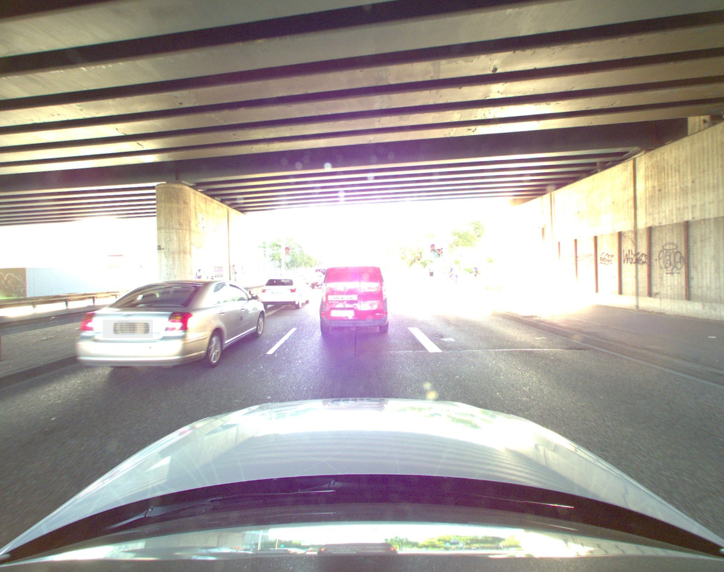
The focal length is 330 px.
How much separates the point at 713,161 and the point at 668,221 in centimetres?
171

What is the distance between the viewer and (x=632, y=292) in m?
10.5

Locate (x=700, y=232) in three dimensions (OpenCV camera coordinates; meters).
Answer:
(8.30, -1.32, 8.39)

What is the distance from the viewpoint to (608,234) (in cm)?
1135

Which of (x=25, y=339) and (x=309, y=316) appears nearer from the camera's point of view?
(x=25, y=339)

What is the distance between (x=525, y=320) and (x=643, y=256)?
415 centimetres

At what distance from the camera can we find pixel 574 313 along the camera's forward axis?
1019 cm

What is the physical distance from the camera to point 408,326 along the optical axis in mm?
9486

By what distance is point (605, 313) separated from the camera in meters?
9.93

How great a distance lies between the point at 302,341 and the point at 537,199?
13489mm

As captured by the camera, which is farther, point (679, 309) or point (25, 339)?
point (679, 309)

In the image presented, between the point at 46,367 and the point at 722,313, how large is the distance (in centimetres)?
1366

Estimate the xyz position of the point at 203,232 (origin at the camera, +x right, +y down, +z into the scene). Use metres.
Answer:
(-6.66, -2.22, 13.60)

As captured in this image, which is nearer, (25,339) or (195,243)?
(25,339)

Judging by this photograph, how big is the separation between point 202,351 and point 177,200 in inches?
359

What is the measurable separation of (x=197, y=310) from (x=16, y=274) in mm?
33023

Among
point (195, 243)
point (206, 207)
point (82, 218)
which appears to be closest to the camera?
point (195, 243)

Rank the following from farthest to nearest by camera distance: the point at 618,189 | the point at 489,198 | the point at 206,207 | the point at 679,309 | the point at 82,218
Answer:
the point at 82,218 > the point at 489,198 > the point at 206,207 > the point at 618,189 > the point at 679,309

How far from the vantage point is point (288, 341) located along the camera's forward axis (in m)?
7.65

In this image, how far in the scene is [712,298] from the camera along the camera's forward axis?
26.9 feet

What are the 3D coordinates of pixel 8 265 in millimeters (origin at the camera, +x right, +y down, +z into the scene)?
(-28837, -1661, 26099)

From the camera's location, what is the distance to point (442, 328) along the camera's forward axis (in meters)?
9.12

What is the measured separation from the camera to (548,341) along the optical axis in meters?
7.31
